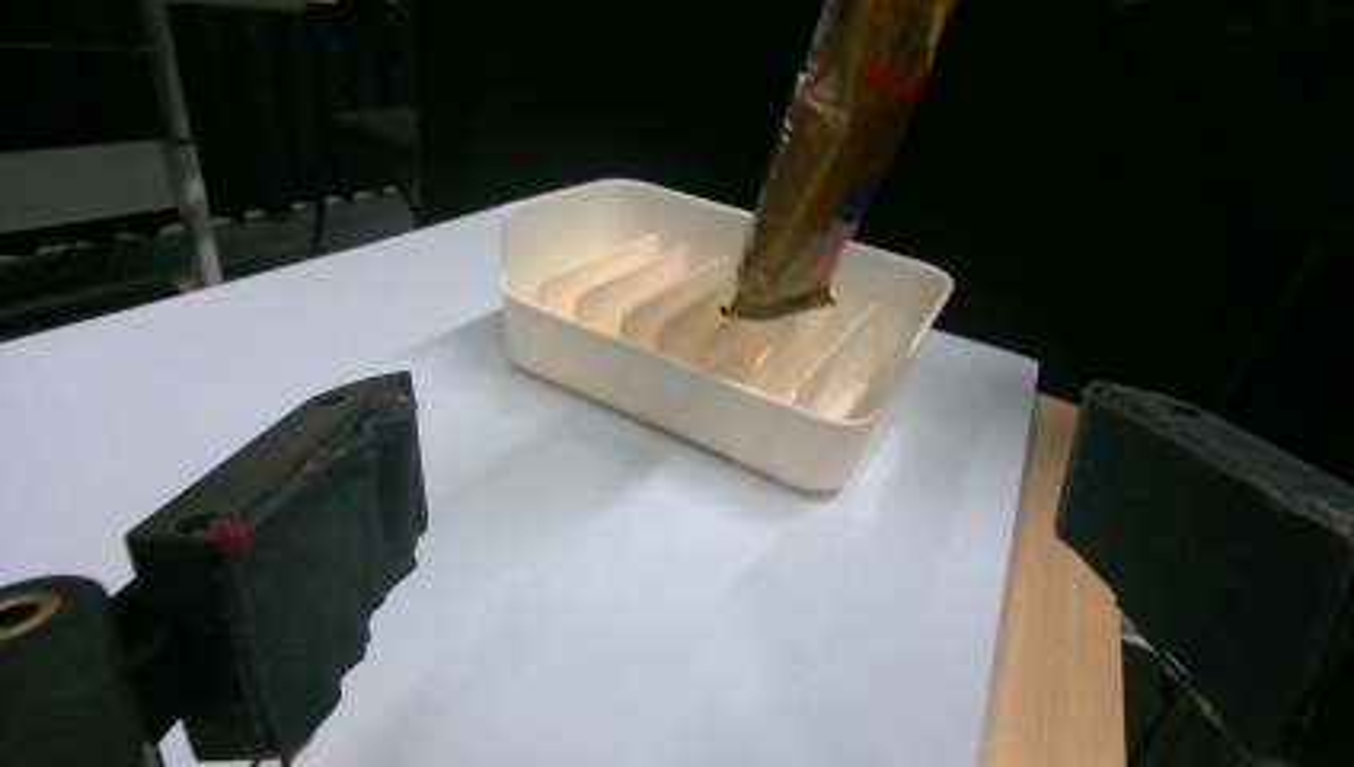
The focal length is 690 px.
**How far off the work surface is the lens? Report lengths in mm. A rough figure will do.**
~210 mm.

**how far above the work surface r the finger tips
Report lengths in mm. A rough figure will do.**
~151 mm.

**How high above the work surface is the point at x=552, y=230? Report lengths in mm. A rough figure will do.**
~72 mm.

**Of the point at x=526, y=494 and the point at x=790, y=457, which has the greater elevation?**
The point at x=790, y=457.

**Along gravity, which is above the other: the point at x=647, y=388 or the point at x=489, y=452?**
The point at x=647, y=388.

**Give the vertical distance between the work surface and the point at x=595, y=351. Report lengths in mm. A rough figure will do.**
~38 mm.

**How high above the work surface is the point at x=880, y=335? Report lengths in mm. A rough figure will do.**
~47 mm.

